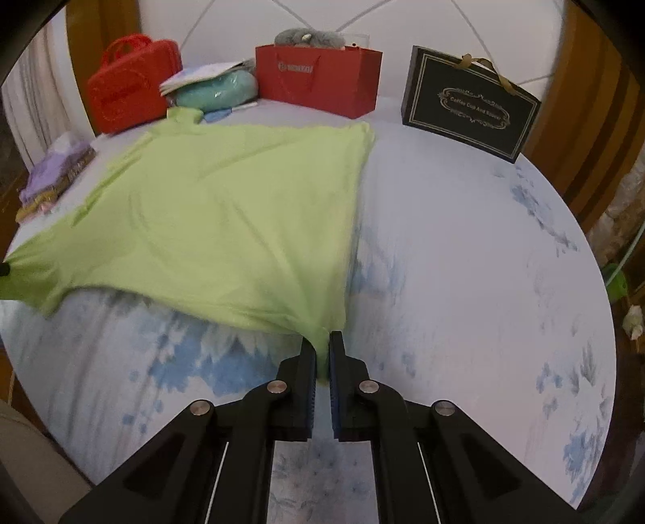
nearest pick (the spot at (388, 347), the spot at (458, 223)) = spot at (388, 347)
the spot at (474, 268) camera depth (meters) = 0.234
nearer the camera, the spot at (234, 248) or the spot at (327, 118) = spot at (234, 248)
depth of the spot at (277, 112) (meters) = 0.434
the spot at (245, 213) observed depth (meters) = 0.239
